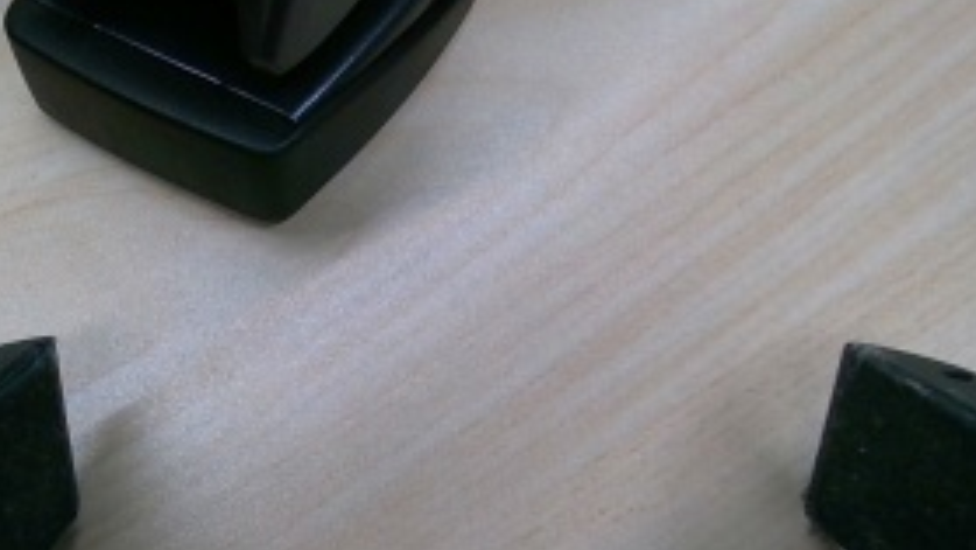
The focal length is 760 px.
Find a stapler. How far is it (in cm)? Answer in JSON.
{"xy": [229, 64], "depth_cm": 9.6}
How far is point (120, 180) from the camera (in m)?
0.110
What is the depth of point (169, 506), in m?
0.095
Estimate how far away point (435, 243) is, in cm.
10.7
